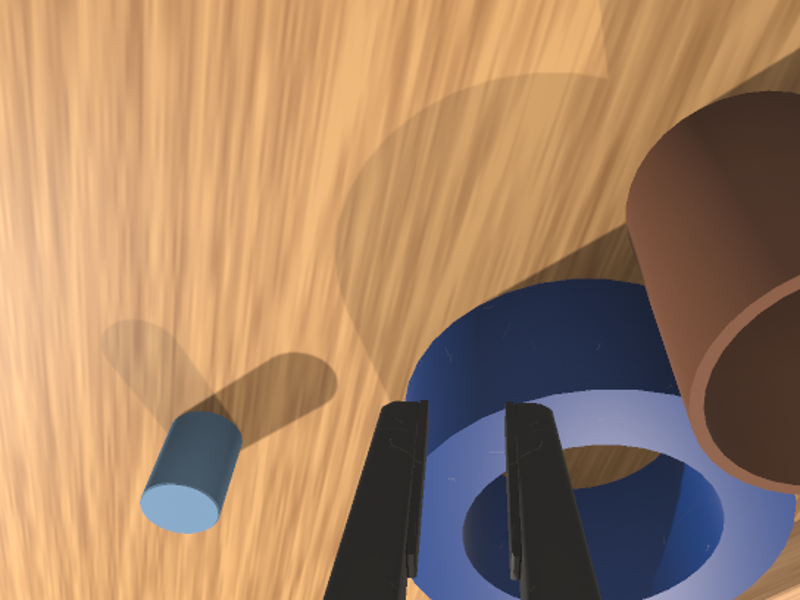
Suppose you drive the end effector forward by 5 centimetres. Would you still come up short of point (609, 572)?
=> Yep
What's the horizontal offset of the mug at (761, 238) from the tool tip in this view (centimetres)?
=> For the mug at (761, 238): 5.8 centimetres right.
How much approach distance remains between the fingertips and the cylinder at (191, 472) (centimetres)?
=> Looks like 9.4 centimetres.
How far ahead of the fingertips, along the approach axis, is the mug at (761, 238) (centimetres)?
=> 5.8 centimetres.
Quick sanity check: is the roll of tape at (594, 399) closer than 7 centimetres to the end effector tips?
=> Nope
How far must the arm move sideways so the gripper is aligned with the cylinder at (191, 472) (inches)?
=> 3.4 inches left, roughly.
